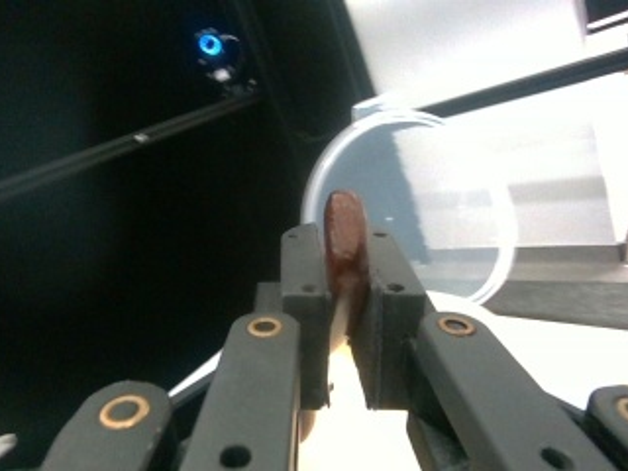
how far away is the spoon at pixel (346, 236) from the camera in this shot It's 8.9 cm away.
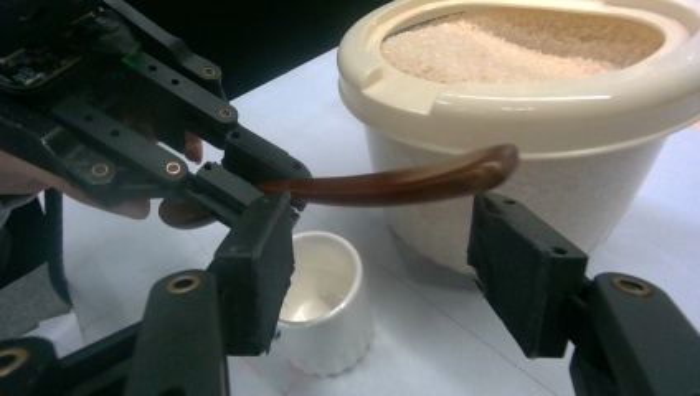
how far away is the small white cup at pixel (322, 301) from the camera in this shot It's 24.9 cm away.
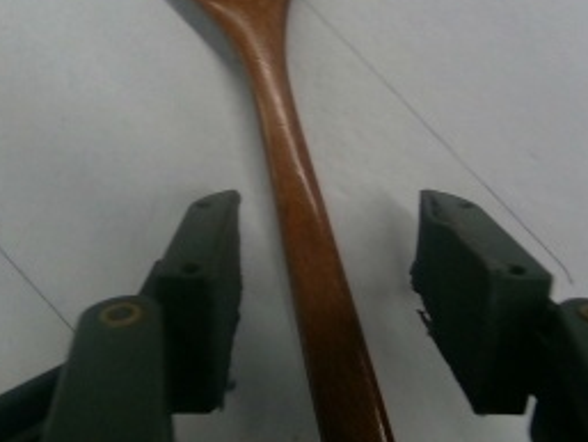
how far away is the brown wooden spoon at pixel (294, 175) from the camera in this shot It's 9.9 cm away.
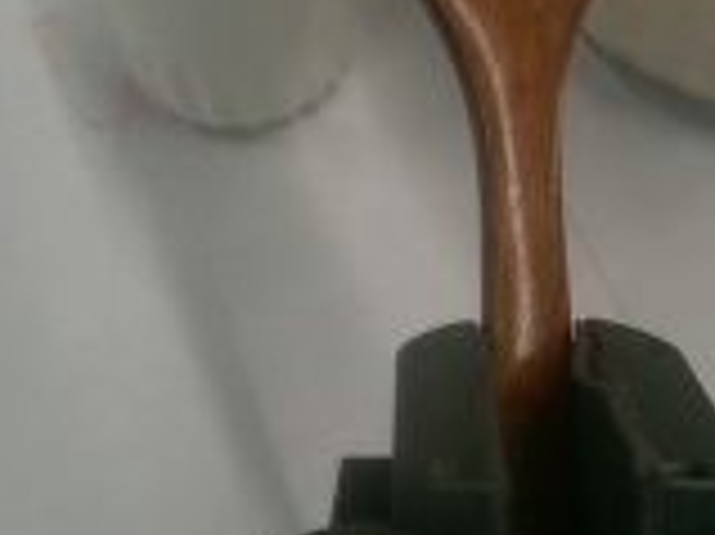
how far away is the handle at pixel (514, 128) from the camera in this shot It's 9.6 cm away.
